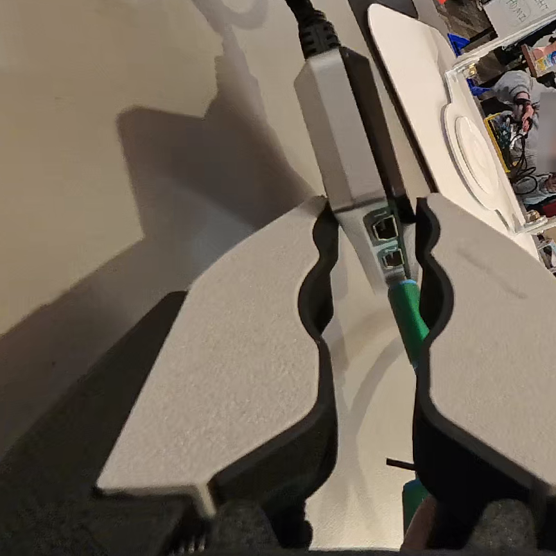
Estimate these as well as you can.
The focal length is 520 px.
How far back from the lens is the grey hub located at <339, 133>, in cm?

11.0 centimetres.

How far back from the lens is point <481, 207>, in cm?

34.6 centimetres.

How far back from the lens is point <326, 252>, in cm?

12.3 centimetres.

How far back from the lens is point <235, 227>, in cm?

17.1 centimetres.

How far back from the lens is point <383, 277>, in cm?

13.4 centimetres.

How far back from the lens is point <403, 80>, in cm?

30.9 centimetres.

